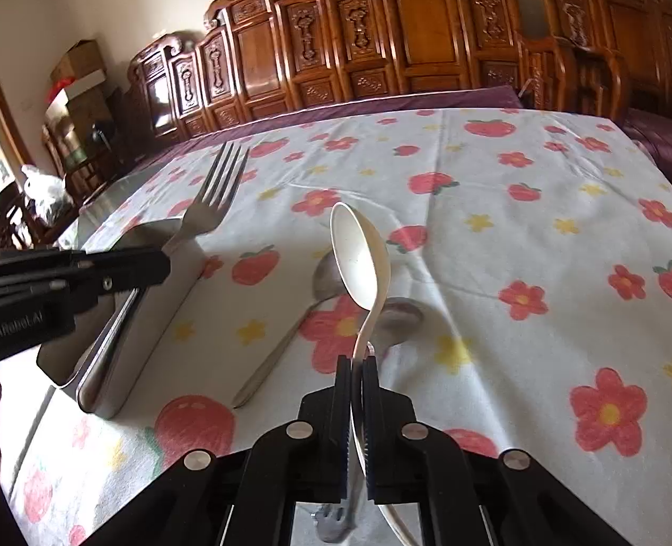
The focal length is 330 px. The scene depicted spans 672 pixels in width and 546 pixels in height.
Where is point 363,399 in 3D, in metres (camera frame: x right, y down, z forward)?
(0.008, 0.039, 0.094)

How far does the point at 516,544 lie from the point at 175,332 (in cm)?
29.2

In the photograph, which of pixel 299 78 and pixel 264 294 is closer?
pixel 264 294

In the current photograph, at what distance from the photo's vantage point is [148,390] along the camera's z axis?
0.741 ft

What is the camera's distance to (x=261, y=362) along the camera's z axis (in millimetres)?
221

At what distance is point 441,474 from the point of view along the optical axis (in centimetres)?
6.0

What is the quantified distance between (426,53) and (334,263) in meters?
1.077

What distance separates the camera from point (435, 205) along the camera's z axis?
0.981 ft

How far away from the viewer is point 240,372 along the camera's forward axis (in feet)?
0.714

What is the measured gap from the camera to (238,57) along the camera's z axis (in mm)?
1199

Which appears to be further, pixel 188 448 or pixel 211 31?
pixel 211 31

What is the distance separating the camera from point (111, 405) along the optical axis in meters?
0.209

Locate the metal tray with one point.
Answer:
[109,390]

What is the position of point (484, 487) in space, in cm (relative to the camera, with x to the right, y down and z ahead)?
(3.5, 5.1, 5.9)

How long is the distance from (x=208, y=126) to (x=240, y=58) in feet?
1.300

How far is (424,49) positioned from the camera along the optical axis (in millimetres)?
941

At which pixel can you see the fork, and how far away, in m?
(212, 194), 0.179 m

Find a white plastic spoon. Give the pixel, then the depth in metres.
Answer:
(361, 258), 0.163 metres

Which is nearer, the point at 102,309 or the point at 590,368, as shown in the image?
the point at 590,368

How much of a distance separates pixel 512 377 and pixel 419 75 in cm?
116.5
